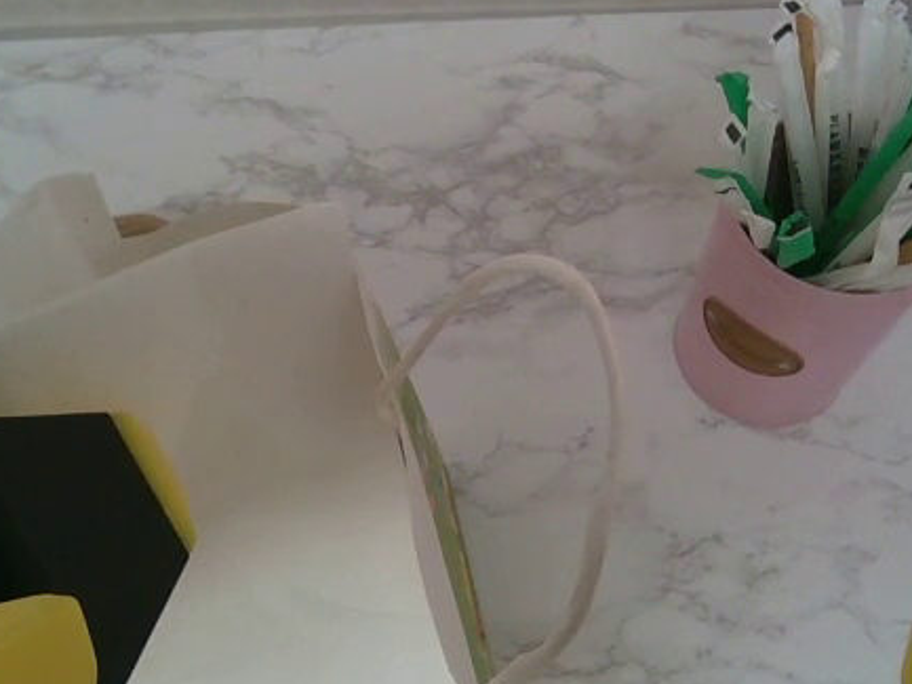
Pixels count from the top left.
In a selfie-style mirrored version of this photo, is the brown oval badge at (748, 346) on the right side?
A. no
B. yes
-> A
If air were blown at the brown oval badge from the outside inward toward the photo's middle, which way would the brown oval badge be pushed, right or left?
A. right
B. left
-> B
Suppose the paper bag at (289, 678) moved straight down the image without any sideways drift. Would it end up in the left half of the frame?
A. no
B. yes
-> B
